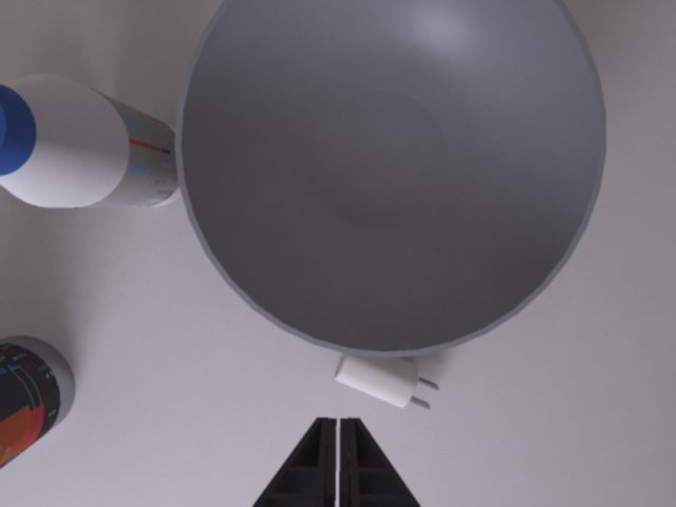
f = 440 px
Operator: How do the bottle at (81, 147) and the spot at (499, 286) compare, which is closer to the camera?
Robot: bottle at (81, 147)
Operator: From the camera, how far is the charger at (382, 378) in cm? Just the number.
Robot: 25.1
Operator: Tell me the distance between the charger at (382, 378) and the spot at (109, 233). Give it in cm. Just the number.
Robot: 18.5
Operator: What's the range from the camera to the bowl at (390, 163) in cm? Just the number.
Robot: 25.5
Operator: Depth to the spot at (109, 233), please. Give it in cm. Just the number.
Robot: 26.7
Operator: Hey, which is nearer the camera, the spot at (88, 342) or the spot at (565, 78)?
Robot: spot at (565, 78)
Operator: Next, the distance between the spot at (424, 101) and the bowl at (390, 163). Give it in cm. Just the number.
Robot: 3.9
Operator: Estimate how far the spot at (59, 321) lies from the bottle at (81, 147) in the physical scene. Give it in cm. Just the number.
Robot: 16.2
